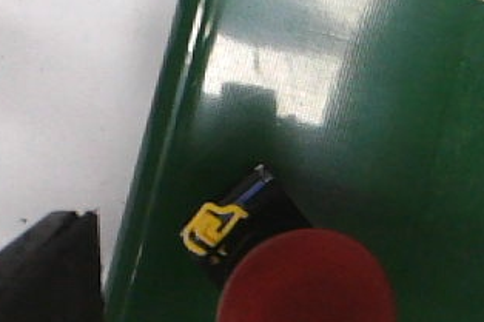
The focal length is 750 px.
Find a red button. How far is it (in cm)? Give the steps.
Location: (305, 321)
Edges: (218, 319), (395, 319)
Apparent size = 395 − 218 = 177 px
Actual size ≈ 4.1 cm
Distance from the camera = focal length × actual size / apparent size = 750 × 4.1 / 177 = 17.4 cm
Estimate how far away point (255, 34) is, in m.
0.225
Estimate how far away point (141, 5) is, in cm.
28.4
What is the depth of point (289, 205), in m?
0.226
